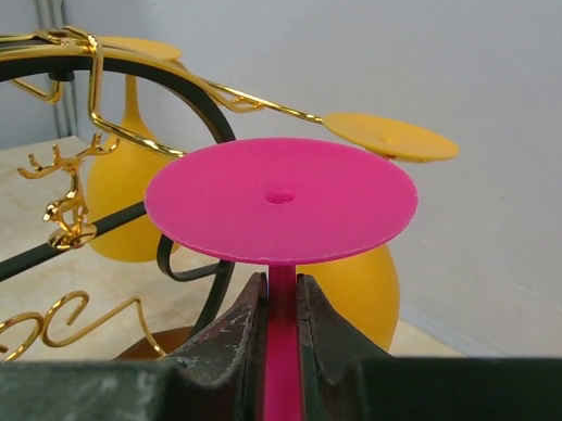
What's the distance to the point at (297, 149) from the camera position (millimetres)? Approx. 143 mm
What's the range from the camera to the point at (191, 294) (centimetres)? Approx. 47.3 cm
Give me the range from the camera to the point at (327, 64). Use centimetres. Approx. 47.4 cm
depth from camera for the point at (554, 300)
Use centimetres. Approx. 39.3 cm
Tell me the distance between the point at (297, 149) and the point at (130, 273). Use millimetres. Approx. 402 mm
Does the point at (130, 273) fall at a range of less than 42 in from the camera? Yep
